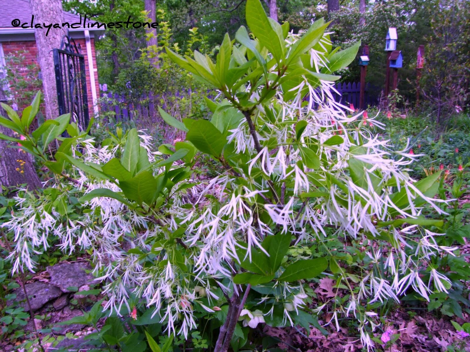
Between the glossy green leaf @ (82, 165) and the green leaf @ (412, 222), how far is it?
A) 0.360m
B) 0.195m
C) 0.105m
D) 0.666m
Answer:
D) 0.666m
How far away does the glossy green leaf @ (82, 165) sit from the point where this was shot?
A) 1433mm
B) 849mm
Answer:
B) 849mm
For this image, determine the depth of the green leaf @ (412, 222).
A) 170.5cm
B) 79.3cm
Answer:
B) 79.3cm
